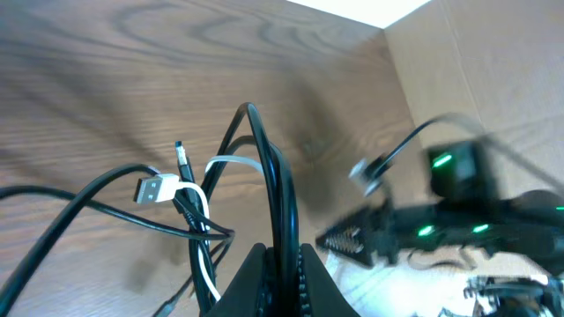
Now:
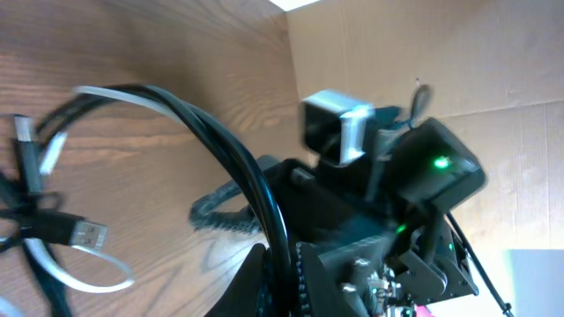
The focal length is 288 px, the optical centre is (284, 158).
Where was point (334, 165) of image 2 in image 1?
moved
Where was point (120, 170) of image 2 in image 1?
[256, 201]
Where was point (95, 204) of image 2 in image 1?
[241, 232]
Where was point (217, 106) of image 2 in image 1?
[330, 132]
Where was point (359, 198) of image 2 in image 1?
moved
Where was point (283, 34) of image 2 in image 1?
[383, 51]
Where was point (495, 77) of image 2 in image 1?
out of view
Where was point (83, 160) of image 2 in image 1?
[229, 195]
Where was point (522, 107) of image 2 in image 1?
out of view
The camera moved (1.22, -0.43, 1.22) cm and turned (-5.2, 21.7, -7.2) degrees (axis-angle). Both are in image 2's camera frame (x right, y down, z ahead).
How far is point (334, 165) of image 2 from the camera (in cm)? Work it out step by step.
In image 1: it moved, so can't triangulate
Depth by eye ≈ 19.9 cm
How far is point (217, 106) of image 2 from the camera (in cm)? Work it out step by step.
In image 1: (330, 132)
Lens distortion: small
Corrected for the turn = (330, 132) rotated by (5.2, -21.7, 7.2) degrees = (224, 104)
Disparity in x = 224 - 217 = 7 px, too small to triangulate
Depth by eye ≈ 55.6 cm
